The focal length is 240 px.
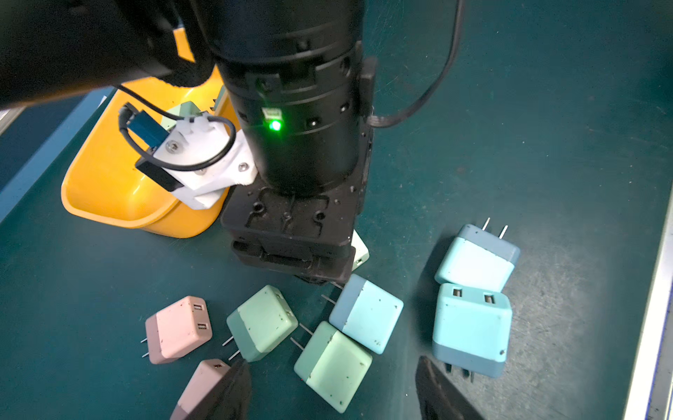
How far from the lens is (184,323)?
7.79 inches

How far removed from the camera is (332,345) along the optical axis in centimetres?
16.7

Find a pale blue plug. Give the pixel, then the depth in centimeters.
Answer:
[368,315], 16.9 centimeters

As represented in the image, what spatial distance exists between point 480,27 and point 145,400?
1.603 ft

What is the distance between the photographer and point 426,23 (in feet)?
0.929

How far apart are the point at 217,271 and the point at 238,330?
0.244ft

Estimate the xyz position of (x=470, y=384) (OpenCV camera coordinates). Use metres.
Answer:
(0.097, 0.106, 0.165)

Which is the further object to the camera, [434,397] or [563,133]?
[563,133]

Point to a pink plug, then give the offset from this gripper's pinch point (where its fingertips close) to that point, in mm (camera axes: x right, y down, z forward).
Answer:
(178, 329), offset (-129, 33, 102)

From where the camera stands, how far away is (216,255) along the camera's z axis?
242 millimetres

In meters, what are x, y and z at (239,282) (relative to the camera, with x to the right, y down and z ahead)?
(-0.090, 0.054, 0.227)

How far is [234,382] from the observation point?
77 millimetres

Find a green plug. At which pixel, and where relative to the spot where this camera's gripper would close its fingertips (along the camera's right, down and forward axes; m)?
[262,322], offset (-0.054, 0.022, 0.088)

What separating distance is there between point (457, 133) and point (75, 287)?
44.5 cm

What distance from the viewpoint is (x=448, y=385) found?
0.075 metres

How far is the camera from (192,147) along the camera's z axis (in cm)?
12.4

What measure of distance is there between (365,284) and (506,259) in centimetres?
9.8

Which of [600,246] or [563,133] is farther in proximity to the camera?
[563,133]

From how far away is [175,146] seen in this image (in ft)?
0.403

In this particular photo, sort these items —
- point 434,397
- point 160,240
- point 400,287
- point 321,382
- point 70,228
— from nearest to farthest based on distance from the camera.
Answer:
point 434,397
point 321,382
point 400,287
point 160,240
point 70,228
